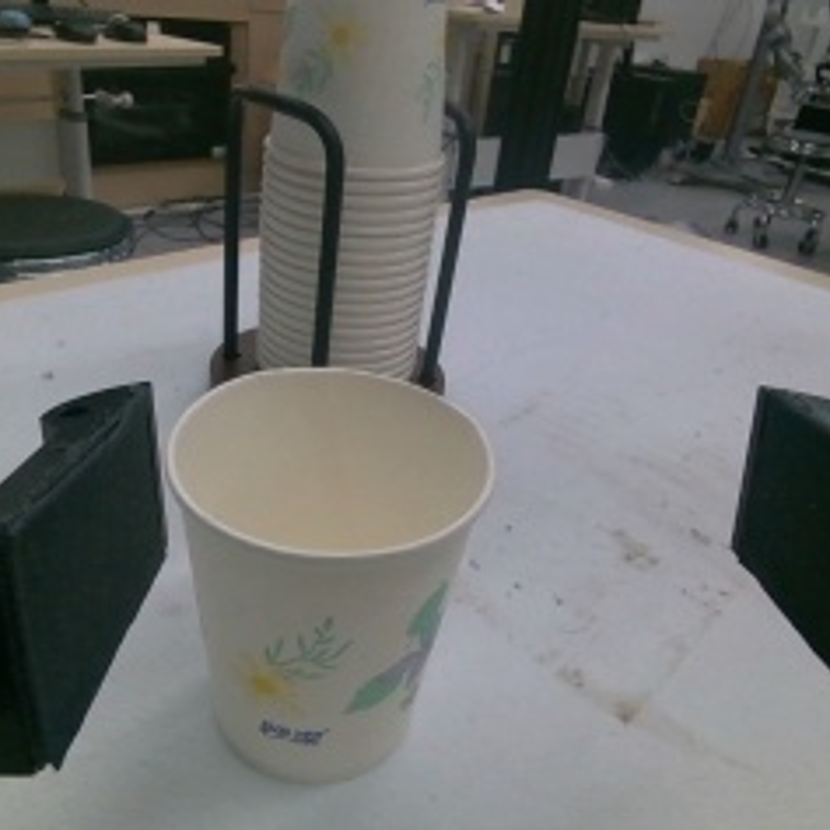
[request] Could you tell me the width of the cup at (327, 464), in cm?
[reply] 5.9 cm
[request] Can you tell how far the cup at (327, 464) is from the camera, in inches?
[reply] 7.8 in
